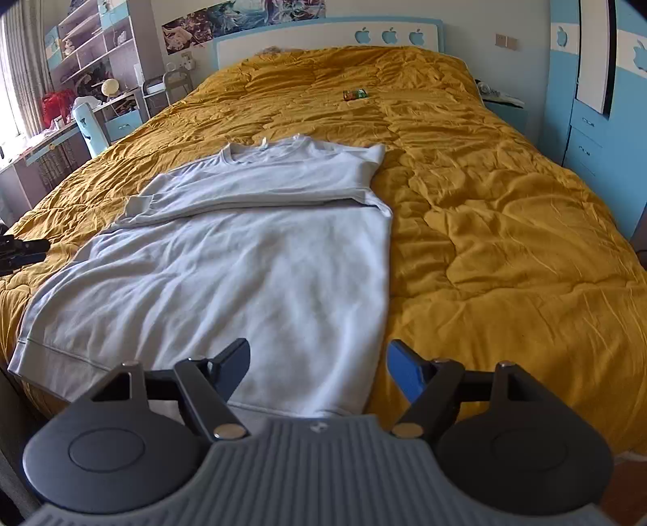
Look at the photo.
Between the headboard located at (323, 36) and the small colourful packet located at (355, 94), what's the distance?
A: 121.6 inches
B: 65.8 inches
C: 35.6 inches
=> C
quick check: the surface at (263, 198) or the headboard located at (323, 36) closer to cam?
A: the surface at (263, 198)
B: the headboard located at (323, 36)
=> A
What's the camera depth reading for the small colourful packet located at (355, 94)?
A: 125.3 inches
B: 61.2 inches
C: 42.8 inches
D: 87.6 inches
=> C
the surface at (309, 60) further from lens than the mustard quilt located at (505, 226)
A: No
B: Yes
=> B
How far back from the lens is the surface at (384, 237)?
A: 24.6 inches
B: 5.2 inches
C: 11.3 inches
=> C
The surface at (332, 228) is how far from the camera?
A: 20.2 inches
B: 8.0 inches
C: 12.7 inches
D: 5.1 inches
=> C
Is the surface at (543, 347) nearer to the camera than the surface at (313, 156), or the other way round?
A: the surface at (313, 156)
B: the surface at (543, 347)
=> B
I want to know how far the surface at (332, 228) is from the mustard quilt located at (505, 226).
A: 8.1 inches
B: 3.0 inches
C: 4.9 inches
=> A
